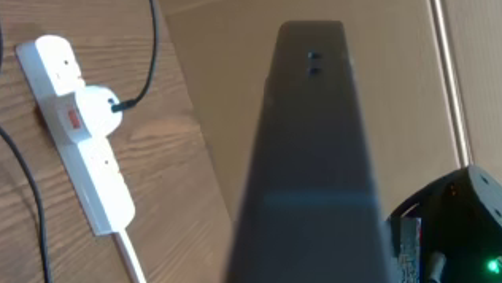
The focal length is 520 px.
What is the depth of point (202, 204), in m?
0.847
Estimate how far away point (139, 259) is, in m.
0.622
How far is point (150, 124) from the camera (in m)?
0.727
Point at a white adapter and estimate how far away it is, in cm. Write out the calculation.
Location: (77, 105)
Endpoints: (49, 35), (129, 221)
Apparent span = √((129 - 49)² + (221 - 35)²) = 202 px
True span ≈ 20.3 cm
Depth = focal length · true span / apparent span = 520 · 20.3 / 202 = 52.3 cm
